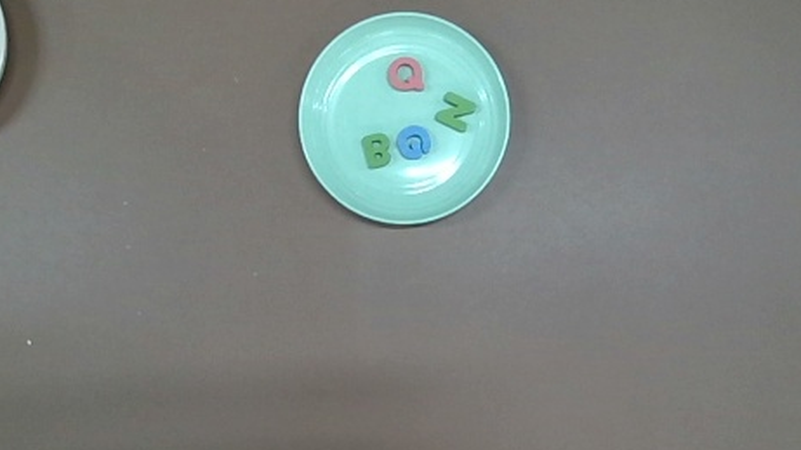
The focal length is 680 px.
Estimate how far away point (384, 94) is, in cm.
64.7
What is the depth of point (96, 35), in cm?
65.7
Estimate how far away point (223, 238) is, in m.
0.662
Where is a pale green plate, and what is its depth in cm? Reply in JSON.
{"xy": [350, 84], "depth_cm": 64.7}
